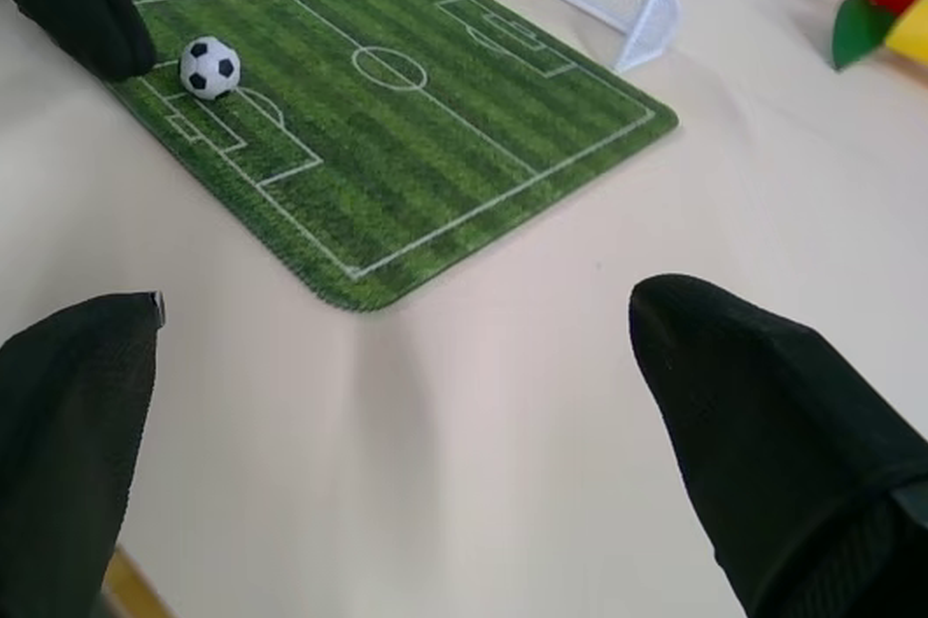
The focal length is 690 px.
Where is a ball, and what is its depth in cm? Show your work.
Pixel: (212, 65)
Edge pixels: (210, 37), (210, 100)
Apparent size = 100 - 37 = 63 px
Real size ≈ 2.2 cm
Depth = focal length × real size / apparent size = 690 × 2.2 / 63 = 24.1 cm
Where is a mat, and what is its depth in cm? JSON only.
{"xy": [435, 133], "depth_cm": 27.9}
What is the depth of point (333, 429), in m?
0.17
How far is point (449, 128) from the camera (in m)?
0.28
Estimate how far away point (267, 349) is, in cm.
18.8
